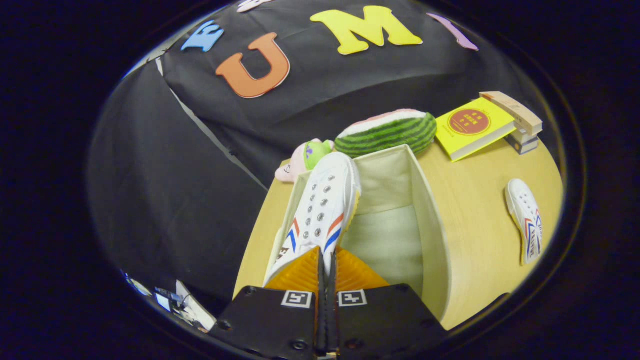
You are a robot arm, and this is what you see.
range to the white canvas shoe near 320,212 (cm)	15.9
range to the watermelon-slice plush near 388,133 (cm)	33.9
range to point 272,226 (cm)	47.9
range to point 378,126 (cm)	34.2
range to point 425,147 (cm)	35.7
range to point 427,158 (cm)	38.3
